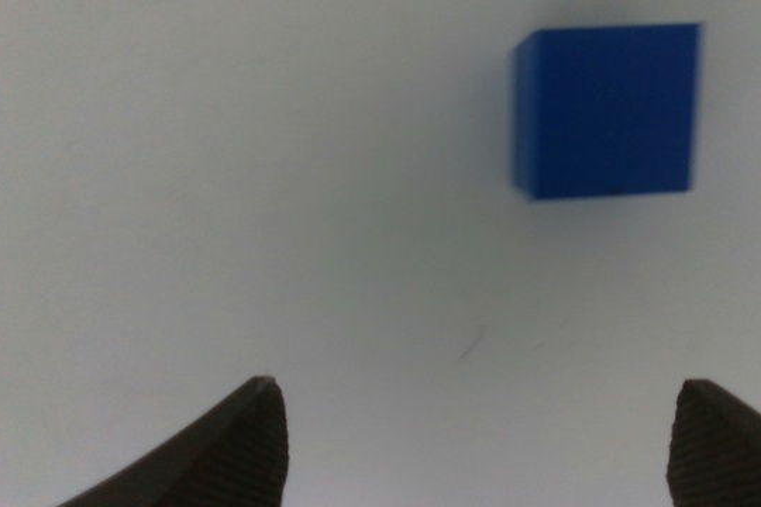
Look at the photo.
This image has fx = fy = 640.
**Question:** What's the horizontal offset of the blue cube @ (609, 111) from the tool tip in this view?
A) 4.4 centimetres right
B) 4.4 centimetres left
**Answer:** A

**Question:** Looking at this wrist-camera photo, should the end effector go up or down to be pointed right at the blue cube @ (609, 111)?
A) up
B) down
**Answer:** A

